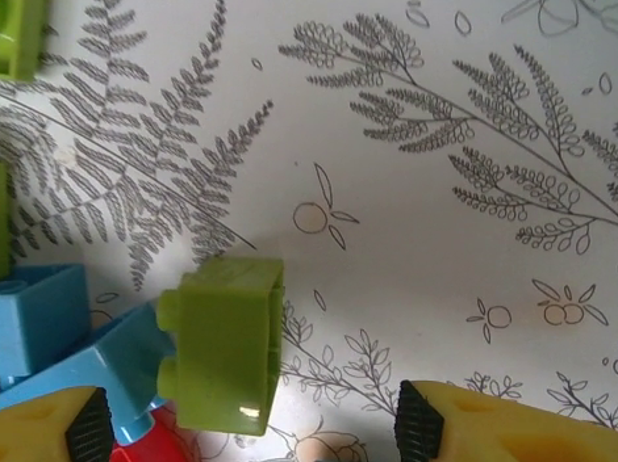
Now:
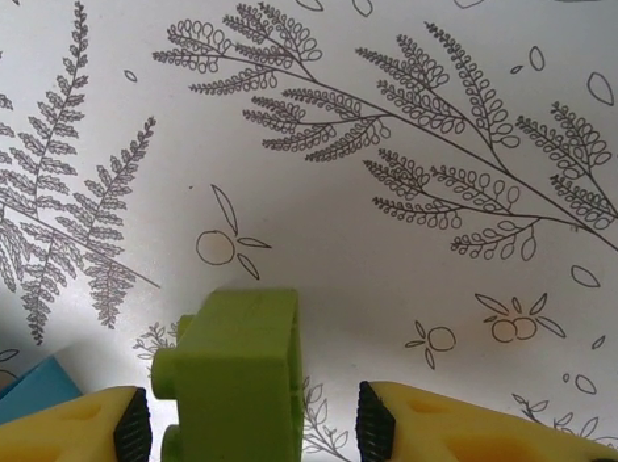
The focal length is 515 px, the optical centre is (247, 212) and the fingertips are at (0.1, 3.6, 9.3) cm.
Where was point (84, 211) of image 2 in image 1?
[198, 176]
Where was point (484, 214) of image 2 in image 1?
[547, 211]
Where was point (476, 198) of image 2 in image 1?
[542, 196]
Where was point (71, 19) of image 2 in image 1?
[212, 10]
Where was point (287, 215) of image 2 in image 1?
[377, 196]
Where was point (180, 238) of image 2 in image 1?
[280, 206]
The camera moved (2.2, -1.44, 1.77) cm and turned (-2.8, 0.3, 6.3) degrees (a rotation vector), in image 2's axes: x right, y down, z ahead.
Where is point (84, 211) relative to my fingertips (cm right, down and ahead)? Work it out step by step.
In image 1: (198, 176)
Lens distortion: small
Corrected for the turn = (198, 176) rotated by (2.8, -0.3, -6.3) degrees = (190, 156)
Parallax in x = 190 - 84 = 106 px
Pixels from centre = 190 - 247 = -57 px
Depth = (focal length · move right - pixels from centre · move ahead) / parallax = (515 · 2.2 - (-57) · 1.77) / 106 = (1133 - (-100.89)) / 106 = 1233.89 / 106 = 11.6 cm
Right of the camera = (x - centre x) · depth / focal length = (84 - 247) · 11.6 / 515 = -3.7 cm
Down from the camera = (y - centre y) · depth / focal length = (211 - 212) · 11.6 / 515 = 0.0 cm
From the fingertips = (right, down, depth) - fingertips = (-3.7, 0.0, 11.6) - (0.1, 3.6, 9.3) = (-3.8, -3.6, 2.3) cm
Is that point where the fingertips would close? no
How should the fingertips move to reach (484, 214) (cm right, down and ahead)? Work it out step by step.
In image 1: (547, 211)
Lens distortion: small
Corrected for the turn = (547, 211) rotated by (2.8, -0.3, -6.3) degrees = (541, 153)
Parallax in y = 153 - 214 = -61 px
Pixels from centre = 153 - 212 = -59 px
Depth = (focal length · move down - pixels from centre · move ahead) / parallax = (515 · (-1.44) - (-59) · 1.77) / (-61) = (-741.6 - (-104.43)) / (-61) = -637.17 / (-61) = 10.4 cm
Right of the camera = (x - centre x) · depth / focal length = (484 - 247) · 10.4 / 515 = 4.8 cm
Down from the camera = (y - centre y) · depth / focal length = (214 - 212) · 10.4 / 515 = 0.0 cm
From the fingertips = (right, down, depth) - fingertips = (4.8, 0.0, 10.4) - (0.1, 3.6, 9.3) = (4.7, -3.6, 1.1) cm
Is that point where the fingertips would close? no
